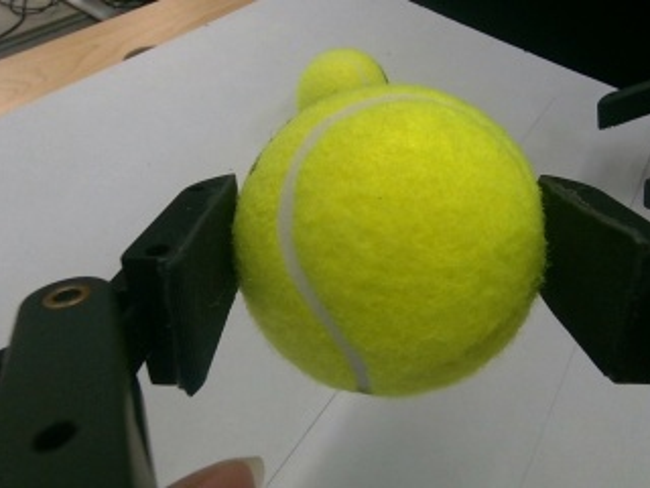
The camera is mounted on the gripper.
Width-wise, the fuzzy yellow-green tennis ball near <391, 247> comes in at 7 cm.
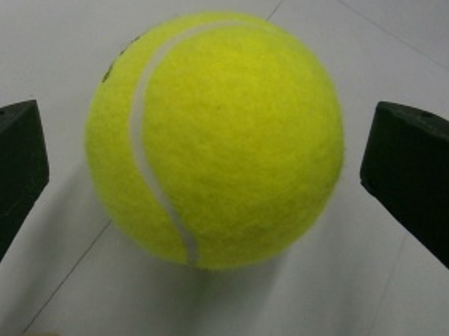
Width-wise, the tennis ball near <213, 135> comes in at 6 cm.
